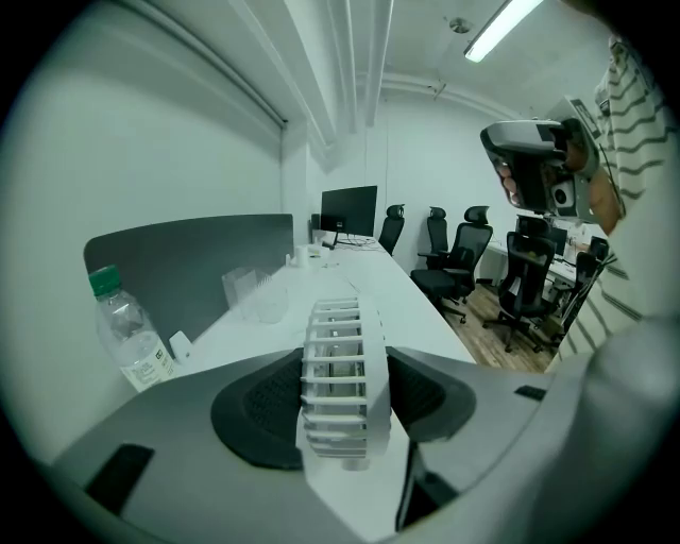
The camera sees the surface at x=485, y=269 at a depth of 84.2in.
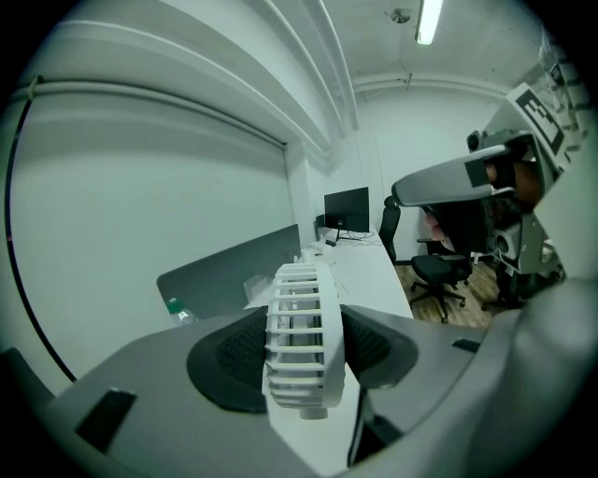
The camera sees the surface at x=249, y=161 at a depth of 34.4in.
